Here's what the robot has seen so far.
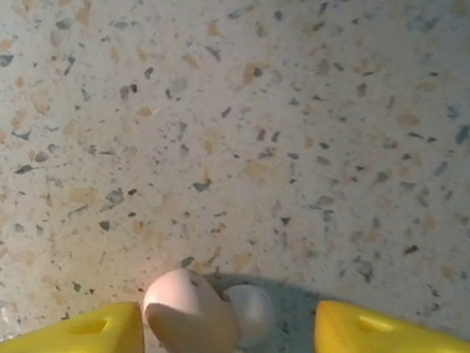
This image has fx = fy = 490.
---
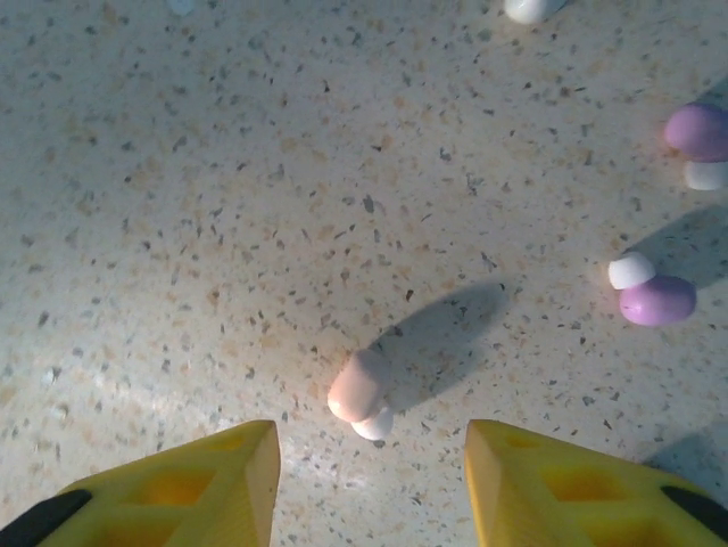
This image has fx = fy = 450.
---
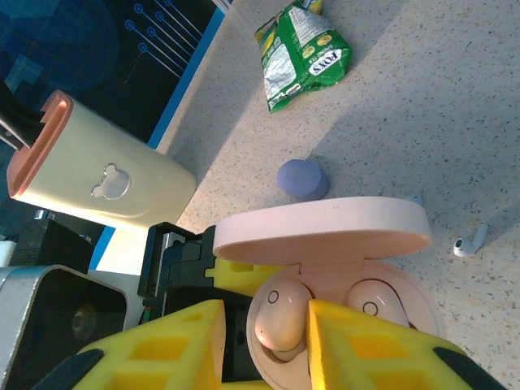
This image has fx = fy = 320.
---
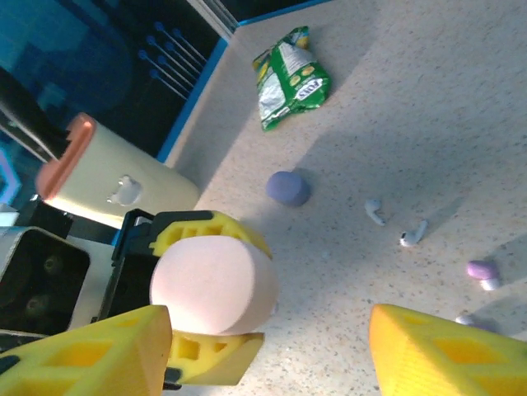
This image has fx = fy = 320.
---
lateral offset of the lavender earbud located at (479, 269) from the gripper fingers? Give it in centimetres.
17.3 cm right
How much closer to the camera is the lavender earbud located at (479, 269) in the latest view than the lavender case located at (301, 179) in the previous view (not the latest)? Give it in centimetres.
8.0 cm
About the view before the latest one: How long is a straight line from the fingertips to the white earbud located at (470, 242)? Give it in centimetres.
approx. 21.7 cm
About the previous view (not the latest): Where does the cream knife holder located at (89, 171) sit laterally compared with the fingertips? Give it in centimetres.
20.9 cm left
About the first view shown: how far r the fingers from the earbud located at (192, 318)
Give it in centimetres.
approx. 0.7 cm
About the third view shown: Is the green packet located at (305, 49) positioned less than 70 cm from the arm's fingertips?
yes
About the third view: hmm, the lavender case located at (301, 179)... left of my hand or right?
right
